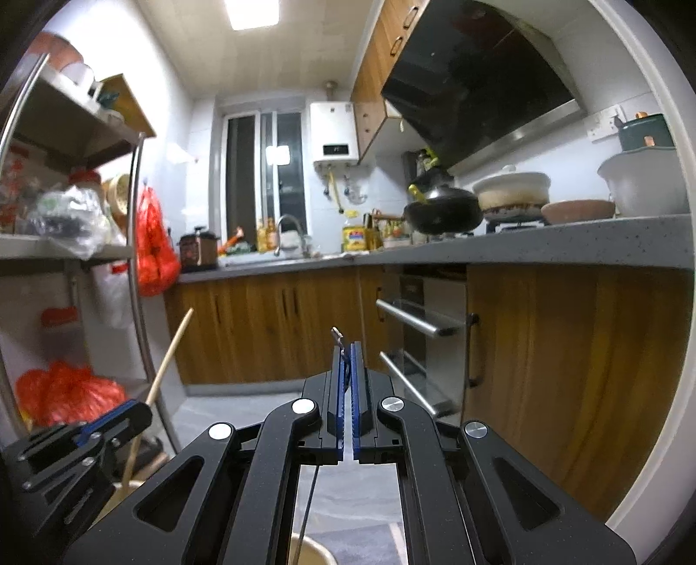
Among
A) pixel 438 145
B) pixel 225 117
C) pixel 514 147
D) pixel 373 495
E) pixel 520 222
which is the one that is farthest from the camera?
pixel 225 117

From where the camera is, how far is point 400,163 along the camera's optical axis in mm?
1819

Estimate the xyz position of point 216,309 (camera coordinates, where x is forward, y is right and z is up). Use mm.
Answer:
(1407, -757, -126)

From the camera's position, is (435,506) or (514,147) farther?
(514,147)

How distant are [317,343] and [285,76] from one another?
2143 millimetres

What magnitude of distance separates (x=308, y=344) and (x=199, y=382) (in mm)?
756

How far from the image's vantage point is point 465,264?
532 mm

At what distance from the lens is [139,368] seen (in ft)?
3.165

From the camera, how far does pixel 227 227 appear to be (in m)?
2.029

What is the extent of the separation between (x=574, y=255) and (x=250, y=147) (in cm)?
241.3

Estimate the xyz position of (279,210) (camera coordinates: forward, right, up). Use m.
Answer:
(2.090, -0.569, 0.637)

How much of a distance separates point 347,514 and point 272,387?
3.259 ft

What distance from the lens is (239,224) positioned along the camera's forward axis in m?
2.043

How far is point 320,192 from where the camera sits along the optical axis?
78.91 inches

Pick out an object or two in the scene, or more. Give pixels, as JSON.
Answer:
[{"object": "wooden handle", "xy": [170, 356]}]

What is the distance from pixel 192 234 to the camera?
1473 mm

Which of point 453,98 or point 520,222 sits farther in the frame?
point 453,98

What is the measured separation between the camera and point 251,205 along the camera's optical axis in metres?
2.049
